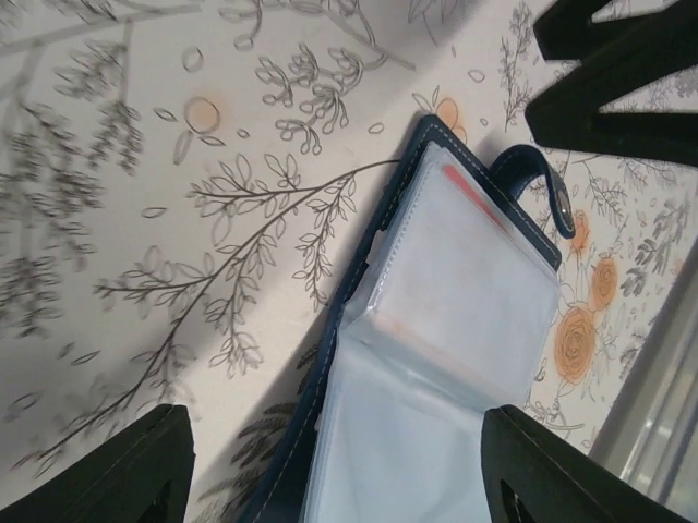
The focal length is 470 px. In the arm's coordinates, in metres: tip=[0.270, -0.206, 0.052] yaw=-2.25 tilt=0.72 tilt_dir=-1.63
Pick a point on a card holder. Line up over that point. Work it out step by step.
Card holder: at (275, 503)
Going straight down, the gripper lands at: (246, 379)
Offset right in the picture: about 0.008 m
Offset up in the picture: about -0.039 m
Picture right, in the arm's axes = (cos(yaw), sin(yaw)) = (cos(-2.25), sin(-2.25)) = (-0.628, -0.778)
Picture up, in the arm's axes = (-sin(yaw), cos(yaw)) = (0.778, -0.628)
Move = offset right * picture right + offset up * picture up = 0.008 * (-0.628, -0.778) + (-0.039) * (0.778, -0.628) = (-0.035, 0.018) m
New position = tip + move = (0.270, -0.206) + (-0.035, 0.018) = (0.235, -0.188) m
Distance to move = sqrt((-0.035)^2 + 0.018^2) = 0.039 m
Lined up before the move (within 0.02 m)? 0.039 >= 0.02, so no
